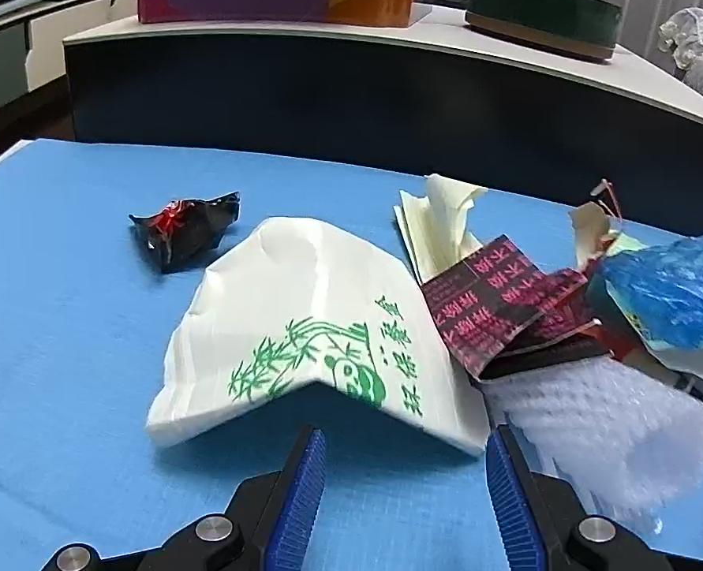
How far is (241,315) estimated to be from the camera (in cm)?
16.3

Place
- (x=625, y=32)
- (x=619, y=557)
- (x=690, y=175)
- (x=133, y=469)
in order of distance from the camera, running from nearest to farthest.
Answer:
(x=619, y=557)
(x=133, y=469)
(x=690, y=175)
(x=625, y=32)

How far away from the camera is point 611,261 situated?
18.1 cm

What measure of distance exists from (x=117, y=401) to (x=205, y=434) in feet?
0.139

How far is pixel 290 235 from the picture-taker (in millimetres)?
182

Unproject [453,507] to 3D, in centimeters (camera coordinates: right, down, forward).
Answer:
(3.4, 7.6, 15.1)

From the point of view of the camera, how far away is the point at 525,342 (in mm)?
161

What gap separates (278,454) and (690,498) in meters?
0.166

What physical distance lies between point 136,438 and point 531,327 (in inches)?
6.05

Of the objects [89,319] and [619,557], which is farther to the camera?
[89,319]

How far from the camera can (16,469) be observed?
0.147m

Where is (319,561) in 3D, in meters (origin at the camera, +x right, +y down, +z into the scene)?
(-0.012, 0.086, 0.135)

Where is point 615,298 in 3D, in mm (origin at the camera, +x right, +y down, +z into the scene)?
(105, 4, 174)

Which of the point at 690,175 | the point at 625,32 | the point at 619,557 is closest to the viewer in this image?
the point at 619,557

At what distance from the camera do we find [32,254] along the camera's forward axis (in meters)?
0.253

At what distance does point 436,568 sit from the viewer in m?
0.134

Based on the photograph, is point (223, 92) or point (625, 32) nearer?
point (223, 92)

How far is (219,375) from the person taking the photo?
5.90 inches

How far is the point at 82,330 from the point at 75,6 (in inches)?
58.90

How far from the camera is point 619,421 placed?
0.395ft

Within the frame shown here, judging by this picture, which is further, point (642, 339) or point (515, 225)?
point (515, 225)

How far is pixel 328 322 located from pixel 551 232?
0.208 m

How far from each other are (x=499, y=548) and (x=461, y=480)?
29 millimetres
